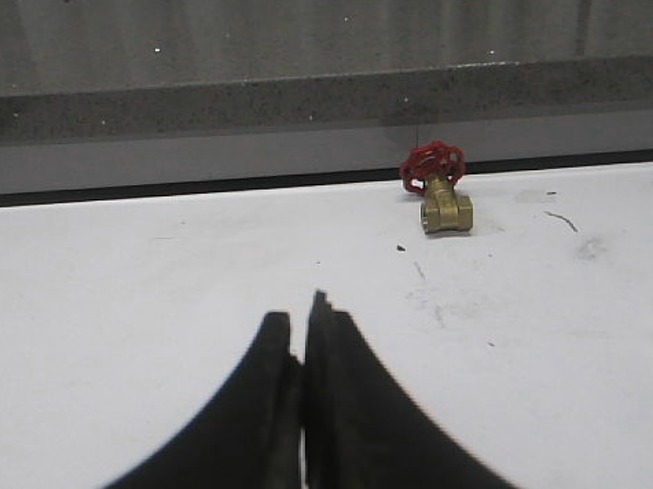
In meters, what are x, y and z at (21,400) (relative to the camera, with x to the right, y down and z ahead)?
(-0.163, 0.083, 0.364)

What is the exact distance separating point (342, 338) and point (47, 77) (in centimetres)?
53.1

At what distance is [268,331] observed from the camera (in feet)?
0.372

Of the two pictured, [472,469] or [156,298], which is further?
[156,298]

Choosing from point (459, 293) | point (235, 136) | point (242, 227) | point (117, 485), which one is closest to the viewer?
point (117, 485)

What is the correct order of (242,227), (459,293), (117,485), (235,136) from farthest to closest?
1. (235,136)
2. (242,227)
3. (459,293)
4. (117,485)

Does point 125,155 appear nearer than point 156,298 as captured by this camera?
No

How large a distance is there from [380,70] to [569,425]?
1.011 ft

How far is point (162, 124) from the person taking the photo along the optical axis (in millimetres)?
541

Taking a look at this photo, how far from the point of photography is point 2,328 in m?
0.418

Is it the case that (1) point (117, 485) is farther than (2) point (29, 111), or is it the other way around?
(2) point (29, 111)

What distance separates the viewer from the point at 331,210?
533mm

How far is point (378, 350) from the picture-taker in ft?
1.265

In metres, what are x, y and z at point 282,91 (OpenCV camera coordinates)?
(-0.035, -0.122, 0.532)

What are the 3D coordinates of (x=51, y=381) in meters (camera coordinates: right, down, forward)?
(-0.152, 0.075, 0.376)

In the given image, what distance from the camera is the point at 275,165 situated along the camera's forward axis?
57.3cm

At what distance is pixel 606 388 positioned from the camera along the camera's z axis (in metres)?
0.353

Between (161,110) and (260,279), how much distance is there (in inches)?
6.98

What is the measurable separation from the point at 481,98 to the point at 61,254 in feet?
1.141

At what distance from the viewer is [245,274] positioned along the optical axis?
46.1 cm

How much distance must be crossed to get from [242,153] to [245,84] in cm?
6.3

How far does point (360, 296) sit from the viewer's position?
1.422 feet

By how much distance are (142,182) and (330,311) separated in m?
0.487
